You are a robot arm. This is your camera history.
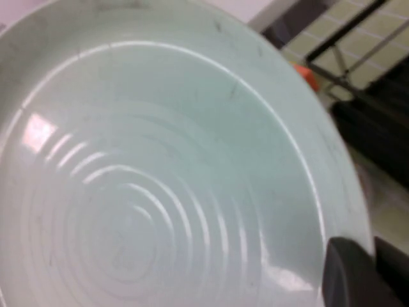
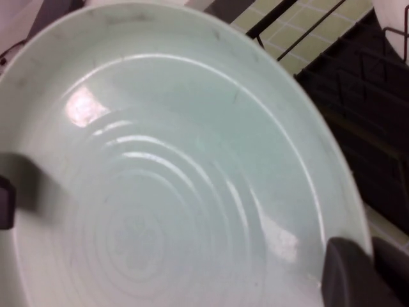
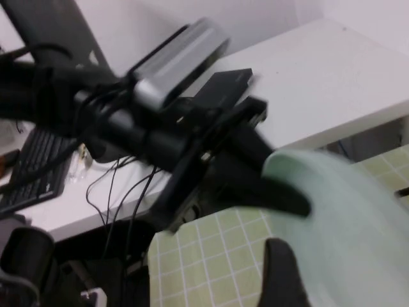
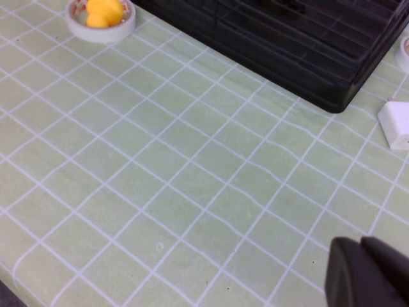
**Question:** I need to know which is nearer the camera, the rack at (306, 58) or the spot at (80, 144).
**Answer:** the spot at (80, 144)

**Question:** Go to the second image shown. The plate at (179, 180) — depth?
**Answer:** 17.4 centimeters

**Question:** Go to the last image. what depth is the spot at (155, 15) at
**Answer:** 56.1 centimeters

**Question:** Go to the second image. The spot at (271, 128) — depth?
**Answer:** 15.0 centimeters

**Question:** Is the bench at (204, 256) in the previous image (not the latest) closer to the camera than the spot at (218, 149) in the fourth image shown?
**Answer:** nope

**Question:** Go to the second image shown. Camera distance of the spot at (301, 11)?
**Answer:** 57.1 centimeters

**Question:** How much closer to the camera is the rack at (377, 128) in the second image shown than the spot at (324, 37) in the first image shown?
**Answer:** 20.7 centimeters

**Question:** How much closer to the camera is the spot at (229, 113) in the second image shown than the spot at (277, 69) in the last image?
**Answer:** 33.3 centimeters

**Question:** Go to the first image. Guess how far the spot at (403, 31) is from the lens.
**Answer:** 52.1 centimeters

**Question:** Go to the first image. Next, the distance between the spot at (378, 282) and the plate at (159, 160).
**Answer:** 10.5 centimeters

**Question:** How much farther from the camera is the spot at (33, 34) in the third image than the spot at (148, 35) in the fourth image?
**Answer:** 9.3 centimeters

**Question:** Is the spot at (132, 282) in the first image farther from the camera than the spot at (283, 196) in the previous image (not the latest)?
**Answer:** nope

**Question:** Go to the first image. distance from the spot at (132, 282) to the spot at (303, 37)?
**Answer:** 56.1 centimeters

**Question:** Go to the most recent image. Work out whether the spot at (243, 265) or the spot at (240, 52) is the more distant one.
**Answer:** the spot at (240, 52)

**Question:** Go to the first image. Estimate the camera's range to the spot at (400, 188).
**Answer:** 40.2 centimeters

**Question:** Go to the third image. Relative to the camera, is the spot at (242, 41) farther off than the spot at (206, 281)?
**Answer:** yep

